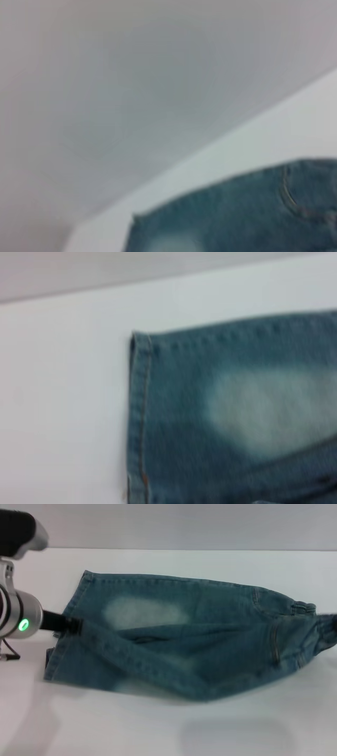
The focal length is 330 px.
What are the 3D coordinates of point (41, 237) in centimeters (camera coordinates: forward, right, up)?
(105.3, -40.3, -35.4)

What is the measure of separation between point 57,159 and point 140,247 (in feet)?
0.897

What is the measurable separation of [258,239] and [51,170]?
1.745ft

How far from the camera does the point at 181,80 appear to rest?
0.495 metres

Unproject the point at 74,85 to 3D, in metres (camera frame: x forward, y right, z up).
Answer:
(0.544, -0.155, 0.067)

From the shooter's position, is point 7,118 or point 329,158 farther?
point 7,118

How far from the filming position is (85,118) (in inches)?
23.77

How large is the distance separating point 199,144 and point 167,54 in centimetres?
19.6

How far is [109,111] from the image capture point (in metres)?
0.577

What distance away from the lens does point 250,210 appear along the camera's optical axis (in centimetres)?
39.8

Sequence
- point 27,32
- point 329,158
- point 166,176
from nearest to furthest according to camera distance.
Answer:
point 329,158
point 27,32
point 166,176

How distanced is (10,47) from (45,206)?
1.711 ft

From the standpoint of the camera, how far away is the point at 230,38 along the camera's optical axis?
430 millimetres

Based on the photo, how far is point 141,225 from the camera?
0.616m

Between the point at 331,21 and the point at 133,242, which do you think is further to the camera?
the point at 133,242

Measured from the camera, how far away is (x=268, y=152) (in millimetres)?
448

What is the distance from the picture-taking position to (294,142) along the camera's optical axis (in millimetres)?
419

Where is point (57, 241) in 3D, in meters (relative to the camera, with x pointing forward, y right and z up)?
(1.049, -0.350, -0.368)

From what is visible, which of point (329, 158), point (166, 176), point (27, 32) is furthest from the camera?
point (166, 176)

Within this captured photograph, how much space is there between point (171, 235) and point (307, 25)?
1.173ft

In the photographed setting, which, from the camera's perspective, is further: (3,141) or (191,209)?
(3,141)

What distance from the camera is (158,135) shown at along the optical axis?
599mm

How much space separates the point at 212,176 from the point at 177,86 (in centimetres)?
15.6
